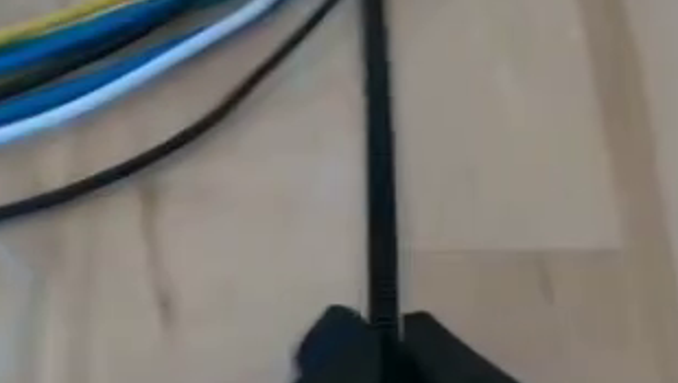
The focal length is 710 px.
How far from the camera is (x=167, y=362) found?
4.08 inches

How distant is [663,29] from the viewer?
0.14 m

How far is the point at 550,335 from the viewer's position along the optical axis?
0.371 feet

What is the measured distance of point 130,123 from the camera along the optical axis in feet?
0.39

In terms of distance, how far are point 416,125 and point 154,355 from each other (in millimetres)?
58

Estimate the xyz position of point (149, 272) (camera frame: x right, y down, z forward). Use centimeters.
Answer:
(-2.9, 1.2, 10.9)

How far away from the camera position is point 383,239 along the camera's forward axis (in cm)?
11.6

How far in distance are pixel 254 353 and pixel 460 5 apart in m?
0.07

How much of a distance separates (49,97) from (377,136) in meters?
0.05

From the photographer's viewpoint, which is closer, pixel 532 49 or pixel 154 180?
pixel 154 180

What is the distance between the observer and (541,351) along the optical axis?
0.11 m

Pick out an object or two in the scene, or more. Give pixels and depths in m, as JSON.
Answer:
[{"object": "thin black ribbed strip", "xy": [379, 136], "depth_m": 0.123}]

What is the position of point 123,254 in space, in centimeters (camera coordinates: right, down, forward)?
(-3.3, 1.0, 10.9)

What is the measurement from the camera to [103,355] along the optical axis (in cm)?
10.3

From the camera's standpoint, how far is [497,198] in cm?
12.2

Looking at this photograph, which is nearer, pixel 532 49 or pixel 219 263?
pixel 219 263
